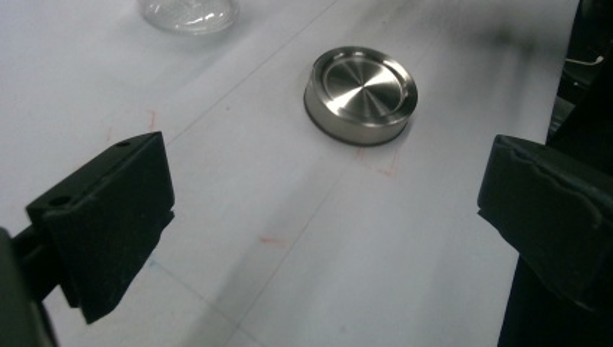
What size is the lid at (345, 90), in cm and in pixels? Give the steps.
Real size ≈ 6.7 cm
Opposite edges: (310, 76), (409, 116)
Size in pixels = sqrt((409 - 310)^2 + (116 - 76)^2) = 107 px
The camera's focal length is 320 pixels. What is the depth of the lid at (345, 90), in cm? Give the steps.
Depth = focal length * real size / size in pixels = 320 * 6.7 / 107 = 20.0 cm
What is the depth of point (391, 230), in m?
0.174
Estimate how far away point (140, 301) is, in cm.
13.9
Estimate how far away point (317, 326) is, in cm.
14.4
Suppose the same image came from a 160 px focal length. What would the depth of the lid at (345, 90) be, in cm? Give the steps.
Depth = focal length * real size / size in pixels = 160 * 6.7 / 107 = 10.0 cm
